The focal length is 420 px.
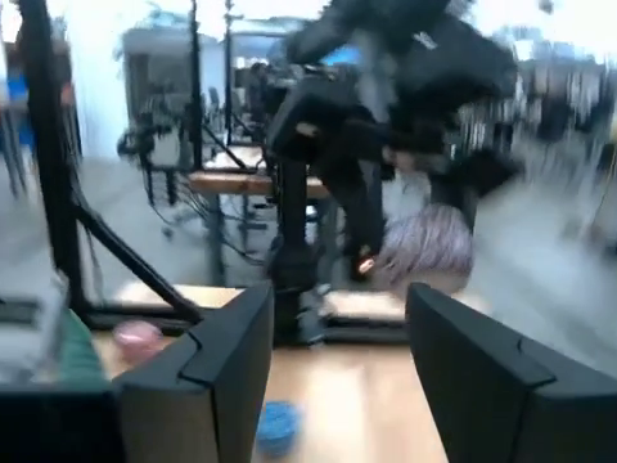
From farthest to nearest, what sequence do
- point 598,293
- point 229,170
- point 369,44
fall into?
1. point 598,293
2. point 229,170
3. point 369,44

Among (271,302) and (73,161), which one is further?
(73,161)

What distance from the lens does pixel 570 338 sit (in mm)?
2362

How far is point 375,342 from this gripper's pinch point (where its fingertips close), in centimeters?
64.3

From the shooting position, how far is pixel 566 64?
4248mm

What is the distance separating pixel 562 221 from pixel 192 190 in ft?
13.553

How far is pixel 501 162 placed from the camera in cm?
30.4

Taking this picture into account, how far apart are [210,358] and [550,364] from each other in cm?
5.3

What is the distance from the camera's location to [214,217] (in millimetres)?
1996

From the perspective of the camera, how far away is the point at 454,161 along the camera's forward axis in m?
0.310

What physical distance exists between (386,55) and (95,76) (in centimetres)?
516.3

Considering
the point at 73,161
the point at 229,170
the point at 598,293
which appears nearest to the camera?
the point at 73,161

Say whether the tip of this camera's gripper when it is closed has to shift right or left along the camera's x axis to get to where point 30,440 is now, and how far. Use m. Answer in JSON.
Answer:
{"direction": "left", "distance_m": 0.033}

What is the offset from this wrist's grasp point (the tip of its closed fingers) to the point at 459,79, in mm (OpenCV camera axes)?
(84, -112, 148)

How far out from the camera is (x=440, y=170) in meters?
0.307

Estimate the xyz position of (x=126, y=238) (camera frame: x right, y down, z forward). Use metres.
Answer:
(-1.450, 0.056, 3.311)

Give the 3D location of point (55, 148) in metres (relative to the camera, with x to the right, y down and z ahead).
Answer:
(-0.374, -0.123, 0.611)

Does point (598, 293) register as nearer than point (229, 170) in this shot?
No

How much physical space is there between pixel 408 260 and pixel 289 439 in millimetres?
331

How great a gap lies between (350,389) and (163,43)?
4.154 meters

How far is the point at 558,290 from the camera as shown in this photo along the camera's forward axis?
295.2cm

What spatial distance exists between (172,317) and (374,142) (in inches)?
23.36

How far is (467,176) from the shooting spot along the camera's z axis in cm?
30.2

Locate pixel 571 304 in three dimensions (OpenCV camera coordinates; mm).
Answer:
(1732, 478, 2752)

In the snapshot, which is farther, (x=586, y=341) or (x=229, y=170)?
(x=586, y=341)

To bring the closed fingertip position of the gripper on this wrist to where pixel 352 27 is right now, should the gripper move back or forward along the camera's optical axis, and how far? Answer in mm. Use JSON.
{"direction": "forward", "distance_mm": 239}

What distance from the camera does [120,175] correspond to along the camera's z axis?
204.09 inches
